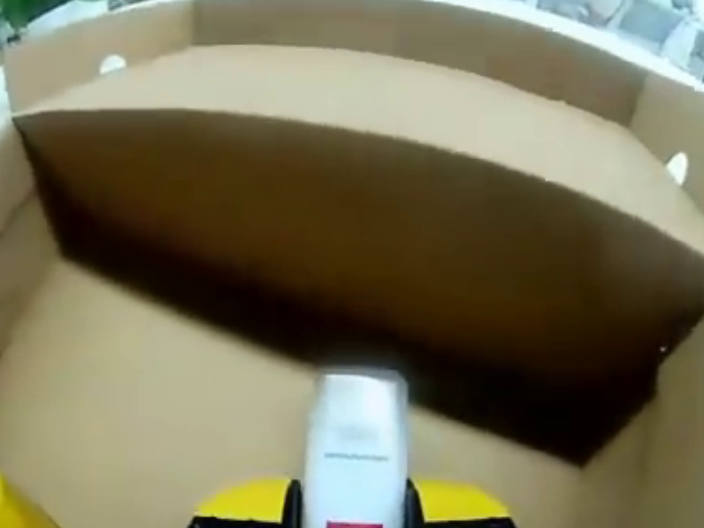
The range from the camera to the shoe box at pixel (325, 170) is 107 millimetres.
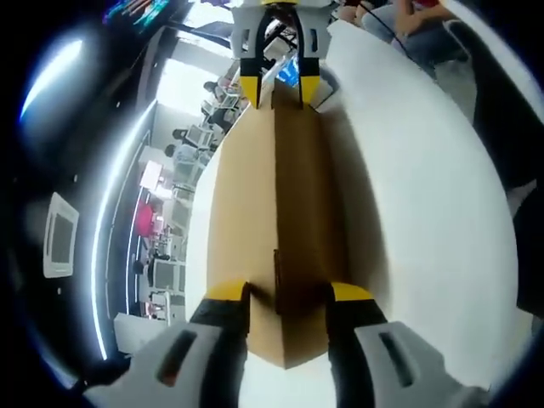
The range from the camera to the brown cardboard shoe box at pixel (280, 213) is 129 millimetres.
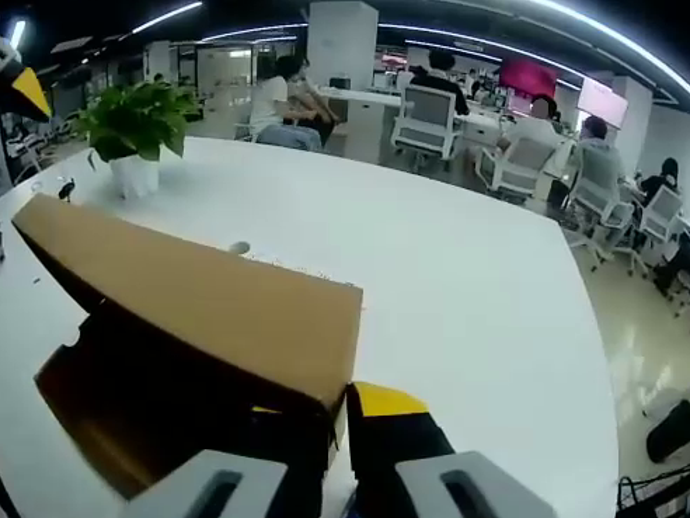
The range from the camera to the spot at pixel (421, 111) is 2144 millimetres.
